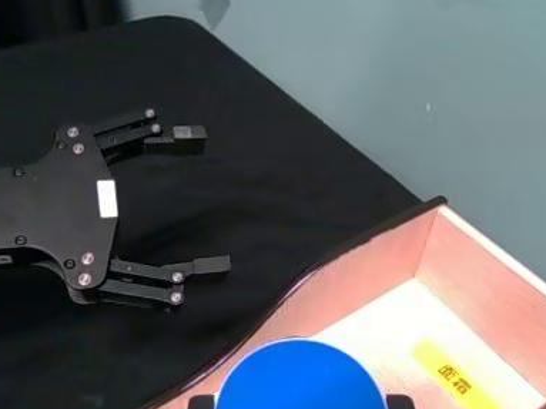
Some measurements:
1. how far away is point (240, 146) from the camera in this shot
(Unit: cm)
54.3 cm
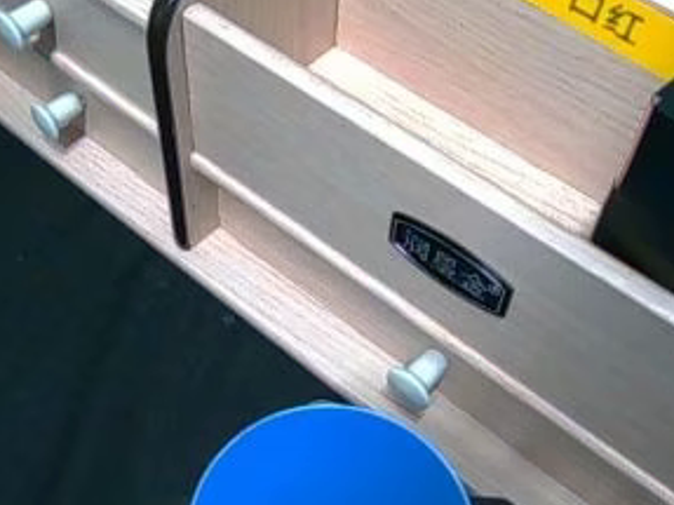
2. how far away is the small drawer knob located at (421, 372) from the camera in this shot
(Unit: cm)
22.8 cm
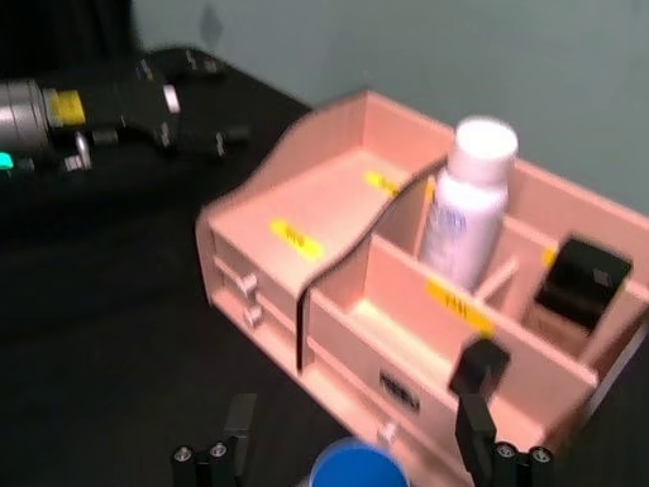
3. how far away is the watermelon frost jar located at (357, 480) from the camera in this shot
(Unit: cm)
26.3 cm
